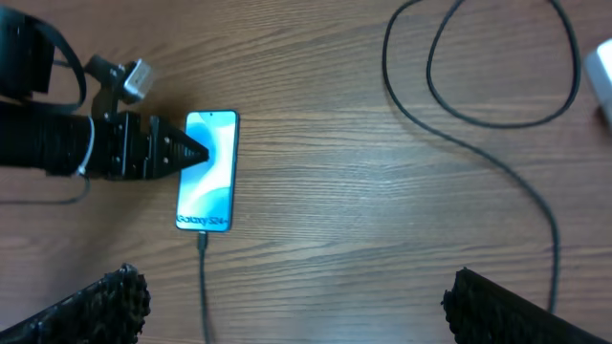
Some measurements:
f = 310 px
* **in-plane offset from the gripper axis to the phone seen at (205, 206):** 12.9 centimetres left / 13.8 centimetres down
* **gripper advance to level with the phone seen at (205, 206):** 27.3 centimetres
